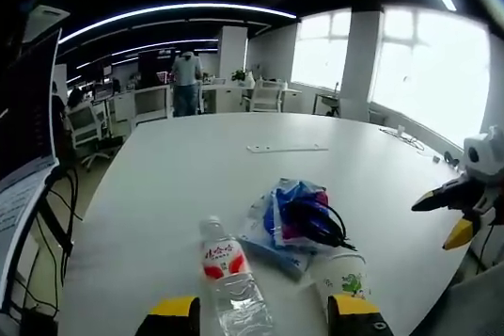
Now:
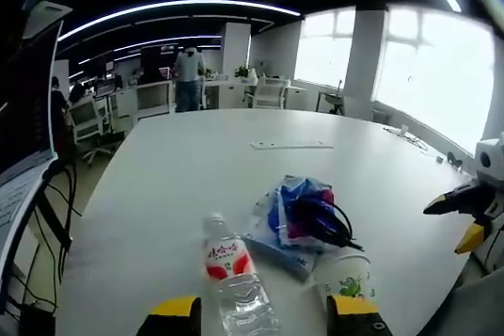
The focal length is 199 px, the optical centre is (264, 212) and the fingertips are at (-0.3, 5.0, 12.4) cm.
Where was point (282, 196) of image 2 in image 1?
[277, 198]
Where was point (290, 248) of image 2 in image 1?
[284, 249]
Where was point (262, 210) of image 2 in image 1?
[258, 212]
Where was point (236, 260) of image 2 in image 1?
[231, 260]
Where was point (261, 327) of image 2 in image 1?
[256, 324]
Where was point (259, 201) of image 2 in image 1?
[255, 204]
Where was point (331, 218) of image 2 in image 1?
[325, 220]
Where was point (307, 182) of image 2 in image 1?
[300, 184]
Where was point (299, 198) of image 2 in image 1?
[293, 200]
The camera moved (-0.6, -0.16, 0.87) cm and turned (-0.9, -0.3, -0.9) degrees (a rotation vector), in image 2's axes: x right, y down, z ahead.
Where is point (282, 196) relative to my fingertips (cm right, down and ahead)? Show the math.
Match in image 1: (277, 198)
Lens distortion: small
With the camera's turn undone = (277, 198) rotated by (0.9, 0.3, 0.9) degrees = (278, 195)
Disparity in x = 278 - 282 = -4 px, too small to triangulate
Depth by eye ≈ 34.4 cm
Right of the camera = (x - centre x) · depth / focal length = (282 - 264) · 34.4 / 199 = 3.1 cm
Down from the camera = (y - centre y) · depth / focal length = (196 - 212) · 34.4 / 199 = -2.8 cm
From the fingertips = (right, down, depth) - fingertips = (3.1, -2.8, 34.4) - (-0.3, 5.0, 12.4) = (3.4, -7.8, 22.0) cm
If I closed now, would that point be between the fingertips? no
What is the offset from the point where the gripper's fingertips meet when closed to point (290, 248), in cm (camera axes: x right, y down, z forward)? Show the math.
Match in image 1: (284, 249)
Lens distortion: small
With the camera's turn undone = (284, 249) rotated by (0.9, 0.3, 0.9) degrees = (284, 246)
Disparity in x = 284 - 290 = -6 px, too small to triangulate
Depth by eye ≈ 27.4 cm
Right of the camera = (x - centre x) · depth / focal length = (290 - 264) · 27.4 / 199 = 3.6 cm
Down from the camera = (y - centre y) · depth / focal length = (248 - 212) · 27.4 / 199 = 5.0 cm
From the fingertips = (right, down, depth) - fingertips = (3.6, 5.0, 27.4) - (-0.3, 5.0, 12.4) = (3.9, 0.0, 15.0) cm
If I closed now, would that point be between the fingertips? no
